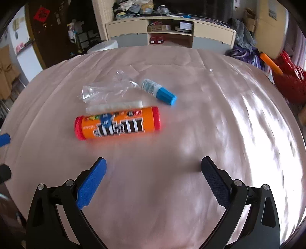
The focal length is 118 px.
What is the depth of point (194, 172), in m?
0.106
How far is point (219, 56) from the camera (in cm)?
27.4
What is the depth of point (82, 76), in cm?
23.0
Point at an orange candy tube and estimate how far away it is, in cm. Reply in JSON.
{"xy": [118, 123], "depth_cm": 11.7}
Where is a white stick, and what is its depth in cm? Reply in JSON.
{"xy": [114, 106], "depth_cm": 16.1}
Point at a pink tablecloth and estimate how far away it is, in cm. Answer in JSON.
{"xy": [191, 191], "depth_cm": 9.5}
